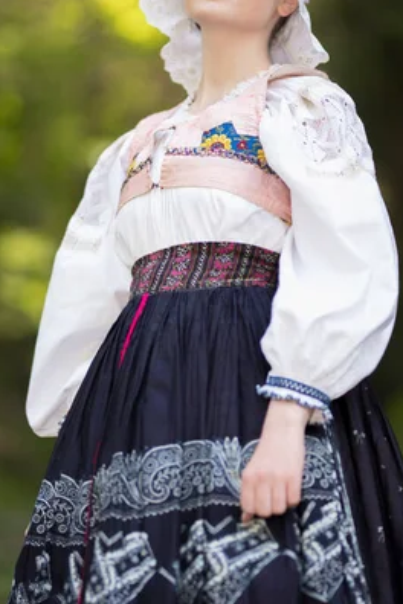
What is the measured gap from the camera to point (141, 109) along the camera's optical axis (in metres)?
9.42

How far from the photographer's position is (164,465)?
1.91 meters

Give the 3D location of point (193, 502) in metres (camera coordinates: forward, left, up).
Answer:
(1.90, 0.01, -0.34)

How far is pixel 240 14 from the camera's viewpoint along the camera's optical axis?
220 centimetres

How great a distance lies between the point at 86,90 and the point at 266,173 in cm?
821

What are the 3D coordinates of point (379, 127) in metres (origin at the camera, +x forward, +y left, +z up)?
(6.83, -1.09, 1.08)

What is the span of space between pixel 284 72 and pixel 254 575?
0.97m

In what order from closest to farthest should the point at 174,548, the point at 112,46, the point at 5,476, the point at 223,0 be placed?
1. the point at 174,548
2. the point at 223,0
3. the point at 5,476
4. the point at 112,46

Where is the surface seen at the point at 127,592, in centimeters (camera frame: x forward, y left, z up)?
(186, 12, -48)

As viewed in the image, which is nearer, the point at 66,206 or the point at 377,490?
the point at 377,490

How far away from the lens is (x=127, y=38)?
9065 millimetres

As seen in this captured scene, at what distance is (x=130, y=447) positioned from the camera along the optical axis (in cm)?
197

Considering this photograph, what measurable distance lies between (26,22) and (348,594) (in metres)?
7.38

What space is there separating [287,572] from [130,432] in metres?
0.37

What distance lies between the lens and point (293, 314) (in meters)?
1.87

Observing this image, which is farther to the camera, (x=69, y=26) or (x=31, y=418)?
(x=69, y=26)

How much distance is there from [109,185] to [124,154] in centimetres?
9

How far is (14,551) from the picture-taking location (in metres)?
5.52

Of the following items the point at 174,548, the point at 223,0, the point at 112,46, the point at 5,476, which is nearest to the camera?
the point at 174,548

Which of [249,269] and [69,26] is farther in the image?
[69,26]

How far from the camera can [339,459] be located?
6.51ft

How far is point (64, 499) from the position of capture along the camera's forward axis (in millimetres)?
2042

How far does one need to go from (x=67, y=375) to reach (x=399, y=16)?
4.28 meters
